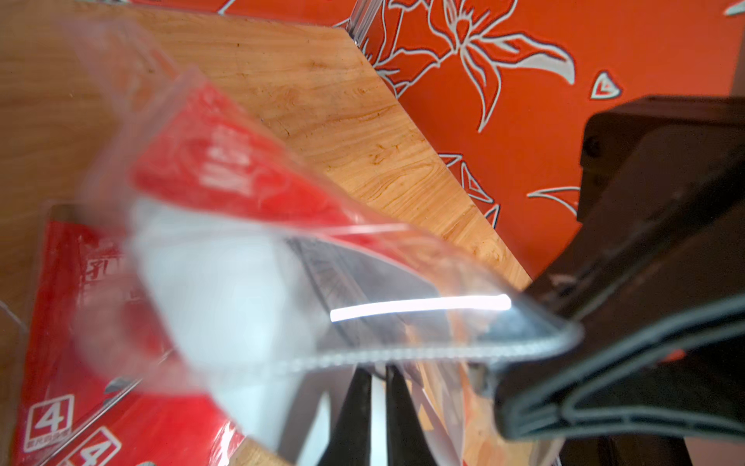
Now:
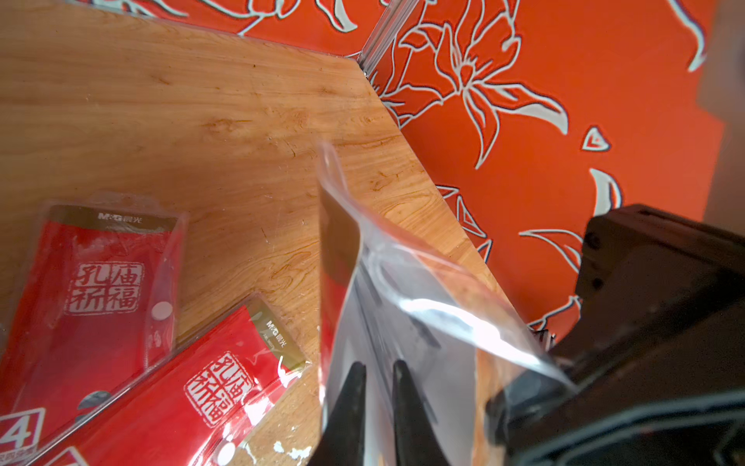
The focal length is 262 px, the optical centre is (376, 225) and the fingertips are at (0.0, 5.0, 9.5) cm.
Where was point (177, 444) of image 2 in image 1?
[200, 422]
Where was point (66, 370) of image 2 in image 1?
[89, 359]
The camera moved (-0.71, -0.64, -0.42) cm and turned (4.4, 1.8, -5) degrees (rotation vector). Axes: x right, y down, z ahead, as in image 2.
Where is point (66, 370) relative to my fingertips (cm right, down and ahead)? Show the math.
In image 1: (89, 359)
Lens distortion: small
With the camera's turn undone = (89, 359) rotated by (-4.4, -1.8, 5) degrees = (45, 363)
Shift in x = 45 - 66 = -21 px
Pixels from centre = 45 - 376 = -331 px
Depth = (focal length × move right - pixels from centre × move ahead) / shift = (262 × (-0.71) - (-331) × (-0.42)) / (-21) = (-186.02 - 139.02) / (-21) = -325.04 / (-21) = 15.5 cm
Right of the camera ≈ -18.4 cm
Down from the camera ≈ 8.0 cm
Offset = (right, down, depth) - fingertips = (-18.4, 8.0, 15.5) - (0.0, 5.0, 9.5) = (-18.4, 3.0, 6.0) cm
If I closed now, would that point be between the fingertips? no
